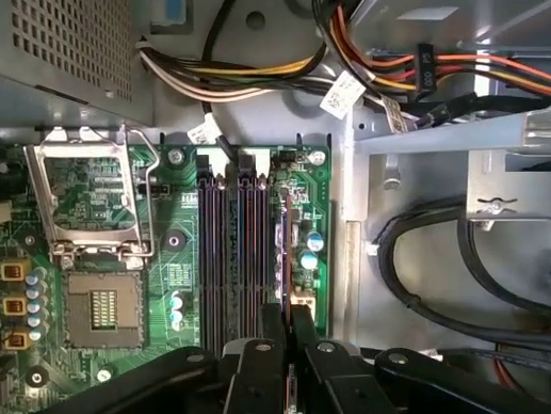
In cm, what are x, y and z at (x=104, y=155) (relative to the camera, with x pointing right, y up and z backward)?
(-7.8, 2.4, -18.8)

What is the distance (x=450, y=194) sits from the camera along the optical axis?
233 mm

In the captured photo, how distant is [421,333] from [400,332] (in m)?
0.012

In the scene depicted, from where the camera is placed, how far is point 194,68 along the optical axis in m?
0.201

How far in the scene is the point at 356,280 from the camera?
239mm

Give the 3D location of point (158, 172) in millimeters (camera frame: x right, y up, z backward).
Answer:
(-60, 18, -211)

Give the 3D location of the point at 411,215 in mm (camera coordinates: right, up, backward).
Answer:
(73, -4, -230)

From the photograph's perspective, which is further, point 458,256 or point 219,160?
point 458,256

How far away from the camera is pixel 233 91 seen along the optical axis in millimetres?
212

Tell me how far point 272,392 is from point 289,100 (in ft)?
0.531

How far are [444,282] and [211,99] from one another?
0.165 m

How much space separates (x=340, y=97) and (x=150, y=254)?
0.393 feet

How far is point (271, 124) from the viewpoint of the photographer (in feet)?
0.726

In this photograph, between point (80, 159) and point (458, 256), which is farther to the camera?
point (458, 256)

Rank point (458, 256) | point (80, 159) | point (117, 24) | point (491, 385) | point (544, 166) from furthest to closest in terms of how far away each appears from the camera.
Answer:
1. point (458, 256)
2. point (80, 159)
3. point (544, 166)
4. point (117, 24)
5. point (491, 385)

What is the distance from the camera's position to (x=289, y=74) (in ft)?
0.693

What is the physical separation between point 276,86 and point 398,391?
0.154m

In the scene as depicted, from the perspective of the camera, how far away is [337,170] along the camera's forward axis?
22.5 cm

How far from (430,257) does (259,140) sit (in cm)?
11.7

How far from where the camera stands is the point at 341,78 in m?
0.185

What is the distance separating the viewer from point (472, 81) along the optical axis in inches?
8.72

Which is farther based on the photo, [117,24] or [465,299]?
[465,299]

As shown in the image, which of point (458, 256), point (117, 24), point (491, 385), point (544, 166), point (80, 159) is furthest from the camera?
point (458, 256)
